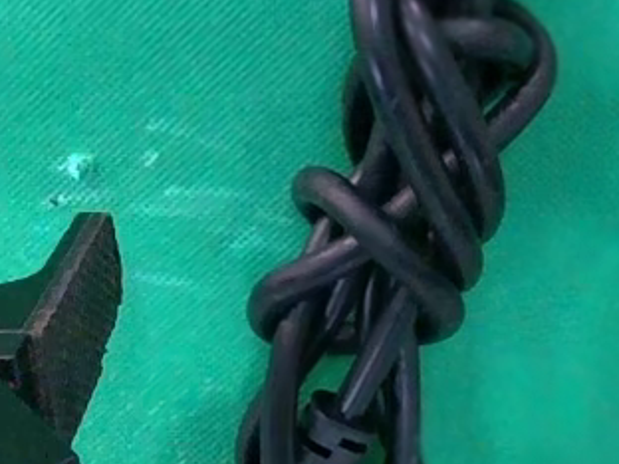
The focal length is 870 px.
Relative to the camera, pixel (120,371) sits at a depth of 18.7 centimeters.
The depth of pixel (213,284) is 17.9 centimeters.
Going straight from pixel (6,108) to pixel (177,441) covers 7.9 centimeters.
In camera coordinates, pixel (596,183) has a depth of 17.2 centimeters.
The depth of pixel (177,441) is 19.0 centimeters.
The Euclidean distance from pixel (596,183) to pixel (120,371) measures 10.7 centimeters.
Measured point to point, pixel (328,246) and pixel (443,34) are 4.1 centimeters apart.
